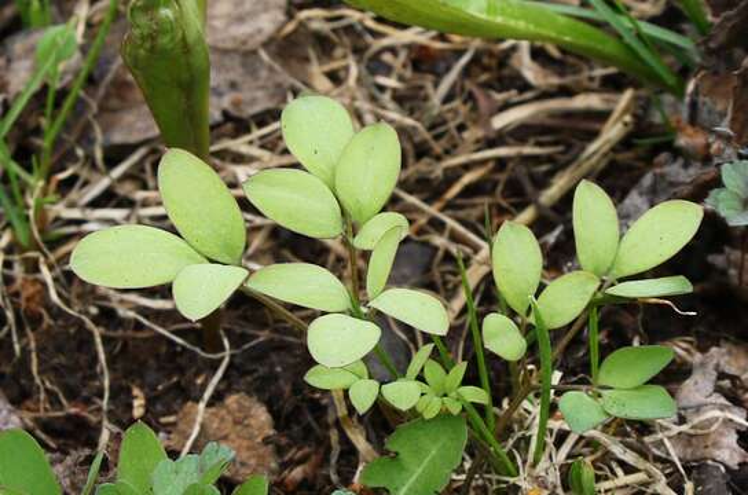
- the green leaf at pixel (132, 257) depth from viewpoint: 29.0 centimetres.
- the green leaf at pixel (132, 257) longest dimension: 2.3 centimetres.
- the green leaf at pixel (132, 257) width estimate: 1.1 centimetres.
